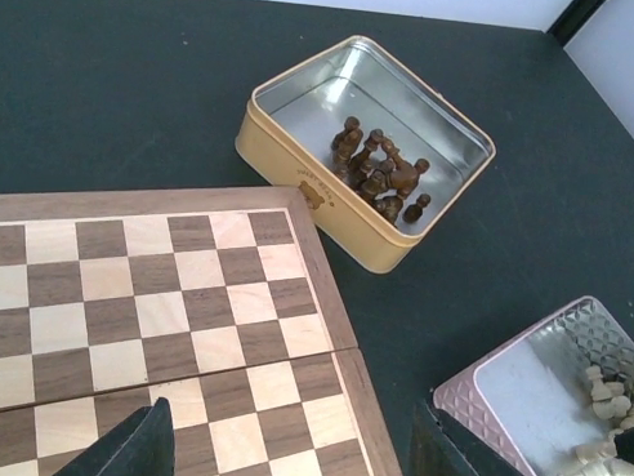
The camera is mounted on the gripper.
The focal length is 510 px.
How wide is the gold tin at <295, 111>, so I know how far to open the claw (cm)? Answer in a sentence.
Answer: From the image, the width of the gold tin at <295, 111> is estimated at 20.0cm.
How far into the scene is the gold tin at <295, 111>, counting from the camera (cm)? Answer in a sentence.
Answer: Seen from the camera, the gold tin at <295, 111> lies at a depth of 49.5cm.
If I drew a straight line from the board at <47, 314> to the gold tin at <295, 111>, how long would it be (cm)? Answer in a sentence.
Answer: The gold tin at <295, 111> lies at a distance from the board at <47, 314> of about 30.3cm.
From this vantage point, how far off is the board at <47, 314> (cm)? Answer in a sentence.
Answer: The range from the camera to the board at <47, 314> is 30.0cm.
